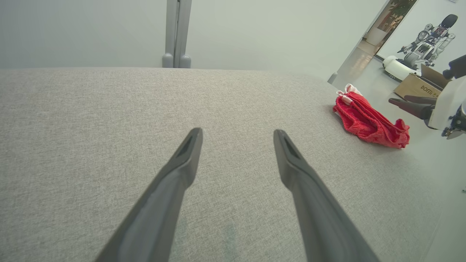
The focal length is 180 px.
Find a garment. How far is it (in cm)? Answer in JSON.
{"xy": [366, 122], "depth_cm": 36.1}
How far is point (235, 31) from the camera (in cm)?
70.7
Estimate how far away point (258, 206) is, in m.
0.196
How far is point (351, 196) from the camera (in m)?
0.252
